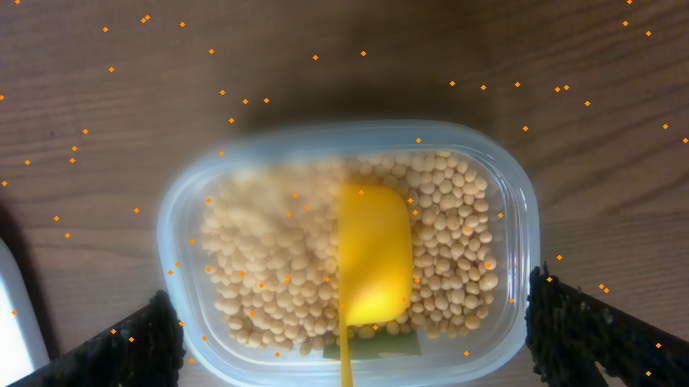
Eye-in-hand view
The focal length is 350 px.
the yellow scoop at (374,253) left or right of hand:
right
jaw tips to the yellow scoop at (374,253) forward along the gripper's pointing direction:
52 mm
